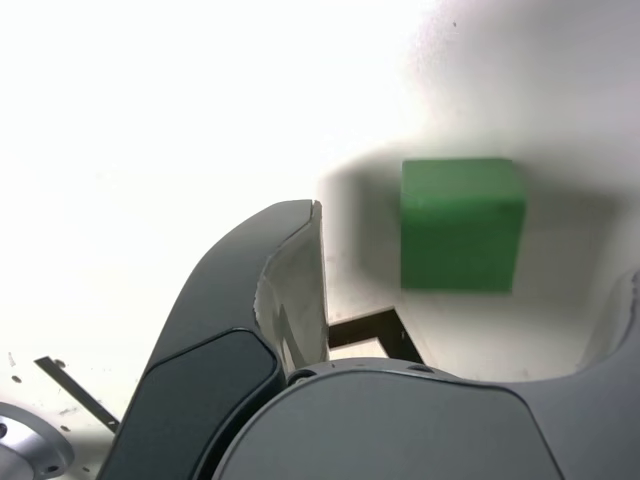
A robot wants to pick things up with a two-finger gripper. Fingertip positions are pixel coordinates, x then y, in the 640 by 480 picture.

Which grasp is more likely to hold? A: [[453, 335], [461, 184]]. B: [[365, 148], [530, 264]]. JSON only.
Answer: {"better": "B", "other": "finger_hits_object"}

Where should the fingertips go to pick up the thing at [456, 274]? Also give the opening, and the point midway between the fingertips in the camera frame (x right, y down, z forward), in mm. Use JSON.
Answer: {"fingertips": [[375, 211], [532, 208]], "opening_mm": 62, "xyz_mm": [55, -13, 162]}

